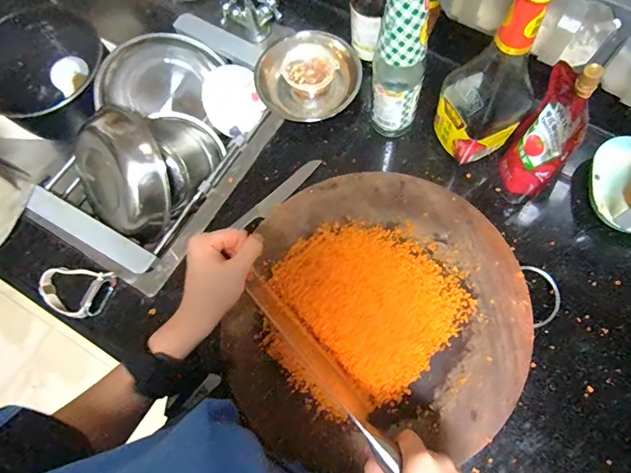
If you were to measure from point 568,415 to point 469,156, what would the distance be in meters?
0.326

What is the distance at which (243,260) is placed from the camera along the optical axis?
0.372 meters

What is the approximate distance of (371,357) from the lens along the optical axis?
0.426 metres

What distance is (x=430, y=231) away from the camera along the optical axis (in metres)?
0.468

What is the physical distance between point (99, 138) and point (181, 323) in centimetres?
32.1

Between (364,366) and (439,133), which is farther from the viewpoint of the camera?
(439,133)

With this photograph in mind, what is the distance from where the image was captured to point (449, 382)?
1.375ft

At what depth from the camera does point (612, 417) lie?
42.4 centimetres

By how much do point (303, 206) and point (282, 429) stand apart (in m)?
0.249

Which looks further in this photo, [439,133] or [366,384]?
[439,133]

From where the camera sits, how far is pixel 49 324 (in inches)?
54.75

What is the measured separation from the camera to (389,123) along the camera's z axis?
1.736 feet

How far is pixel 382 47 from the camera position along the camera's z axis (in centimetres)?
41.8

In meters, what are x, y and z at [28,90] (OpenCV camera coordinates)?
(-0.569, -0.293, 0.860)

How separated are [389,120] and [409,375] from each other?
31.8 cm

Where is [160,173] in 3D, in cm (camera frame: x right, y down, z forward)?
(-20.2, -8.3, 54.8)

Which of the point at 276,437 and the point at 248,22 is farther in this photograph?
the point at 248,22

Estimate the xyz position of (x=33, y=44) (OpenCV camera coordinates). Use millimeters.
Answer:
(-542, -372, 832)

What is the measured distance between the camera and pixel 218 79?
611 mm

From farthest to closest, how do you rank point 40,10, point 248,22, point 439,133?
point 40,10, point 248,22, point 439,133

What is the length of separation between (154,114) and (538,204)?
0.632 metres

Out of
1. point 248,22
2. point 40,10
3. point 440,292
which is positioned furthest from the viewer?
point 40,10

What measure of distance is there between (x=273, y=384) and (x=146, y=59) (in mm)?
482
